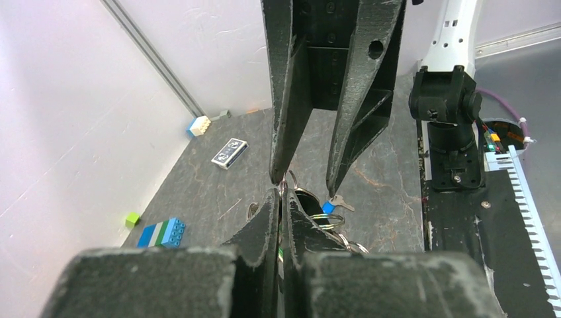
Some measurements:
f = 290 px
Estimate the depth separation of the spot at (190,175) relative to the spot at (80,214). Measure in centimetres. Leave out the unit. 13.4
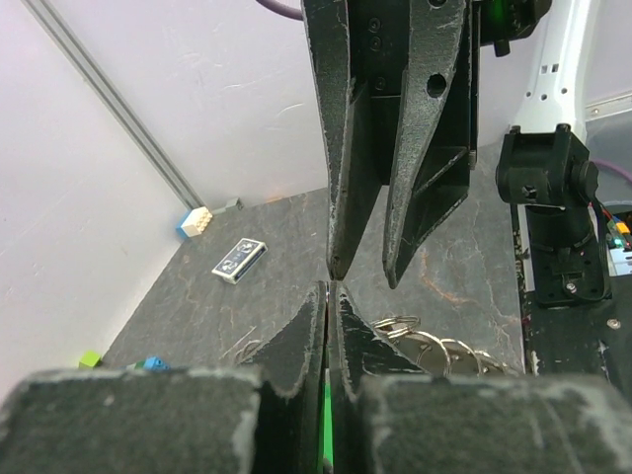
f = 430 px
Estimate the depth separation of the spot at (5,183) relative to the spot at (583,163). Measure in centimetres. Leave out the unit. 33.1
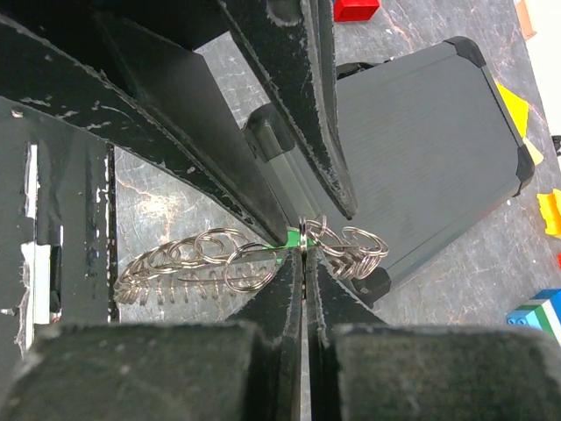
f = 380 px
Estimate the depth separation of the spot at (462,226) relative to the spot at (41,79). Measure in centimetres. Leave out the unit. 32.0
